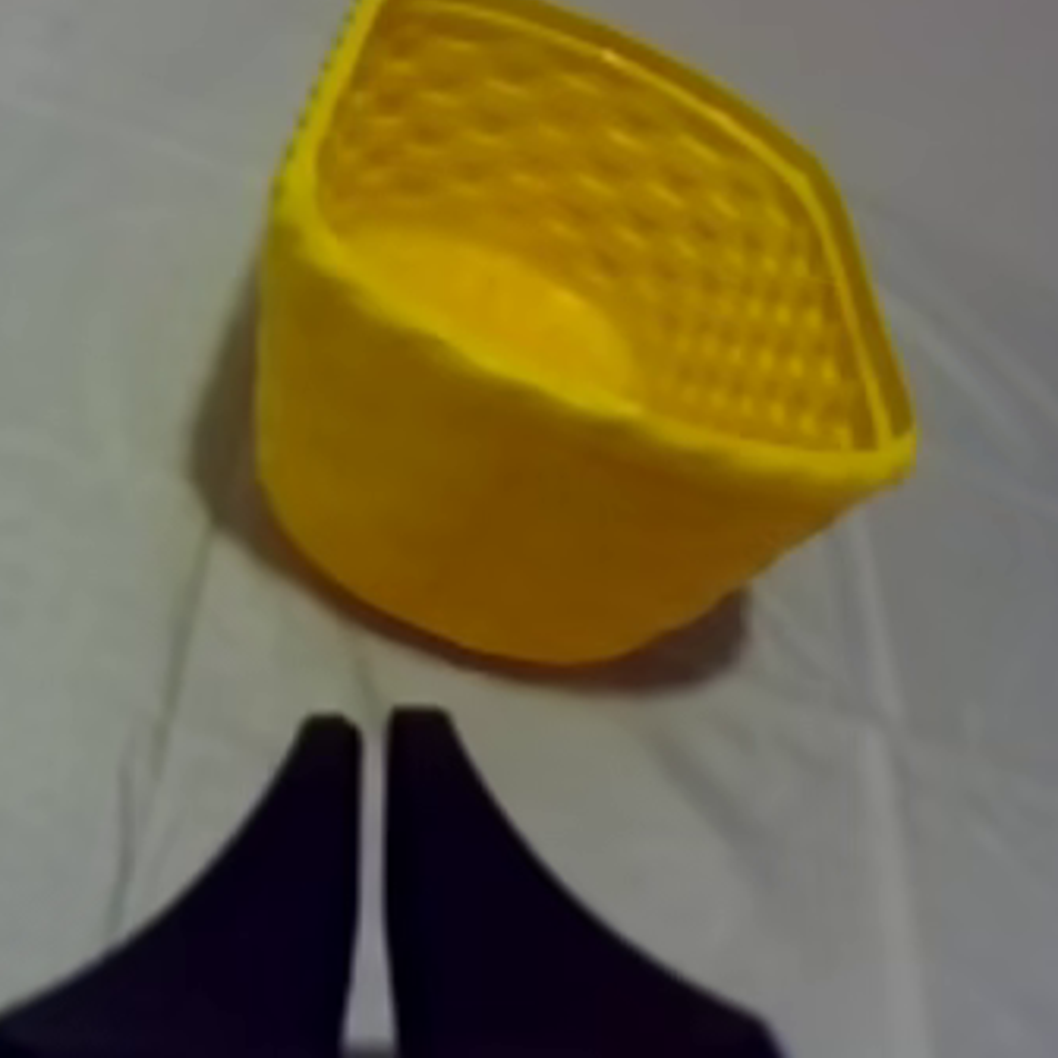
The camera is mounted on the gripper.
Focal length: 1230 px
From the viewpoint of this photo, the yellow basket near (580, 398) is 24.4 centimetres away.
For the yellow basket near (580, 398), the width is 14.9 centimetres.
